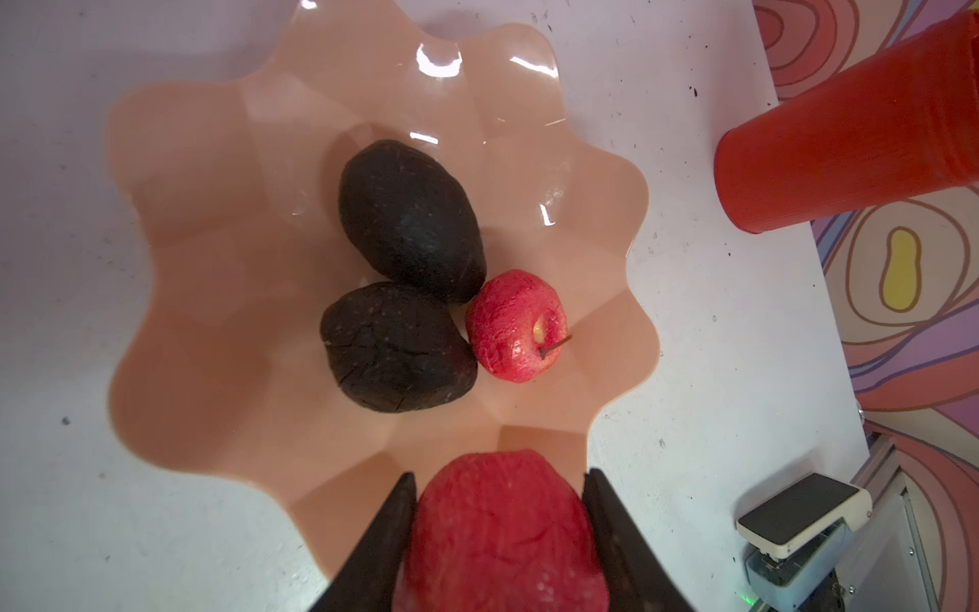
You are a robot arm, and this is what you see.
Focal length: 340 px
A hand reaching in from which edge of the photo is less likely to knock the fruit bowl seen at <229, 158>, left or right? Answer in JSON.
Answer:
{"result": "right"}
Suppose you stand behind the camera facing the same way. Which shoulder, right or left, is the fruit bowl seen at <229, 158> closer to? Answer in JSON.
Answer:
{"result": "left"}
